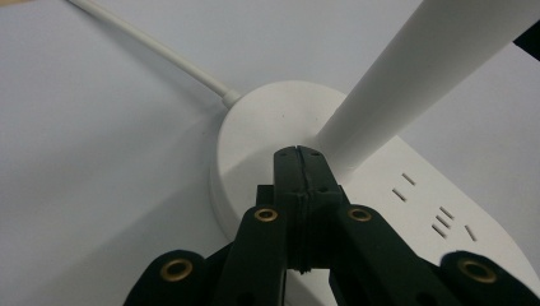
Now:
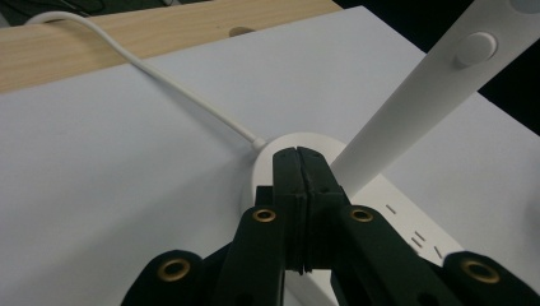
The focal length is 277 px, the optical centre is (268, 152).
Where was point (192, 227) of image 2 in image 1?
[144, 213]
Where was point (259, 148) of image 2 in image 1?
[232, 103]
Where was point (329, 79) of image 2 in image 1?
[326, 19]
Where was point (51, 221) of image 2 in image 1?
out of view
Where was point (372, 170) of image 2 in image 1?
[391, 125]
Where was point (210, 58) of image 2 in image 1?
out of view
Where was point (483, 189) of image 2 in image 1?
[512, 147]
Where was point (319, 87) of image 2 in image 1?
[314, 29]
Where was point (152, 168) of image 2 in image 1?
[88, 137]
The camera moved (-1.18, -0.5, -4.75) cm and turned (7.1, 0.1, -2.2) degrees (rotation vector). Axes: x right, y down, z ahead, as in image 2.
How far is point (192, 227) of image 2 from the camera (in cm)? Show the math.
Same point in image 1: (144, 213)
Lens distortion: small
With the camera's turn undone = (144, 213) rotated by (-7.1, -0.1, 2.2) degrees = (136, 245)
Disparity in x = 136 - 192 = -56 px
Pixels from centre = 136 - 268 = -132 px
Depth = (focal length * move right - pixels from centre * move ahead) / disparity = (277 * (-1.18) - (-132) * (-4.75)) / (-56) = (-326.86 - 627) / (-56) = -953.86 / (-56) = 17.0 cm
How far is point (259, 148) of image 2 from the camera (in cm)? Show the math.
Same point in image 1: (232, 103)
Lens distortion: small
With the camera's turn undone = (232, 103) rotated by (-7.1, -0.1, 2.2) degrees = (233, 136)
Disparity in x = 233 - 259 = -26 px
Pixels from centre = 233 - 268 = -35 px
Depth = (focal length * move right - pixels from centre * move ahead) / disparity = (277 * (-1.18) - (-35) * (-4.75)) / (-26) = (-326.86 - 166.25) / (-26) = -493.11 / (-26) = 19.0 cm
